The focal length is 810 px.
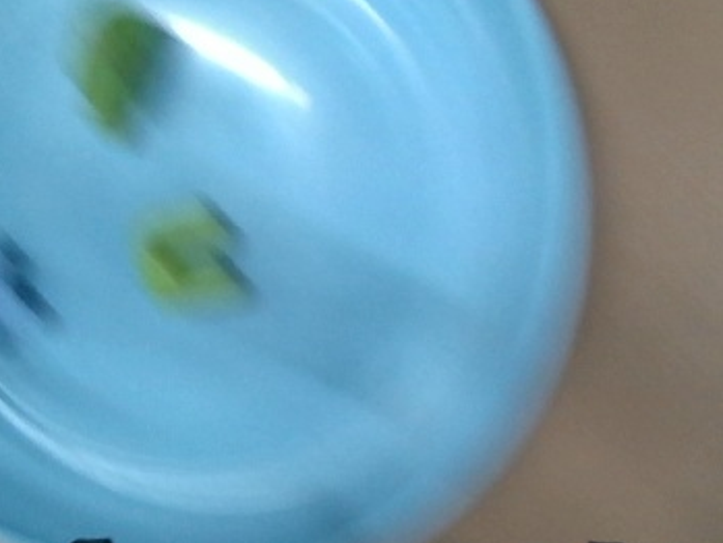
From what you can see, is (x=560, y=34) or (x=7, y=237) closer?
(x=560, y=34)

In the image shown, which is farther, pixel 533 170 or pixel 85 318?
pixel 85 318

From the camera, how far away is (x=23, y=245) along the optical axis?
0.732 feet

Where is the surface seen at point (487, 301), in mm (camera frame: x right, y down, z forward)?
(32, 8, 201)

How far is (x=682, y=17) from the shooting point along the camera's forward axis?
0.193m

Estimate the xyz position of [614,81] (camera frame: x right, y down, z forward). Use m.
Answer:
(0.063, -0.047, 0.198)

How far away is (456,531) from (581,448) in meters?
0.042

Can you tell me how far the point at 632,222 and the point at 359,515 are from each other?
103 millimetres

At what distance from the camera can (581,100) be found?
200 mm

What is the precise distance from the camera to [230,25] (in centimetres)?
20.6

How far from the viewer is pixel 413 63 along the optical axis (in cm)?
19.8

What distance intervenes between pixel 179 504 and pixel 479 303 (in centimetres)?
10.0

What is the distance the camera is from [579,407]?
212 mm

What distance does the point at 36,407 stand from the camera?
0.228m

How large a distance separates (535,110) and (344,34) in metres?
0.052

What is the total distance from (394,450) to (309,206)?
0.222 ft

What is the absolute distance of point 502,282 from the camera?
7.81 inches

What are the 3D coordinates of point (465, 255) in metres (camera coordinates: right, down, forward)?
(0.026, -0.004, 0.203)

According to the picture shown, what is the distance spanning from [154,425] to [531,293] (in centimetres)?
11.1

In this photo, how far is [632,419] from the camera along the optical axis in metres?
0.211
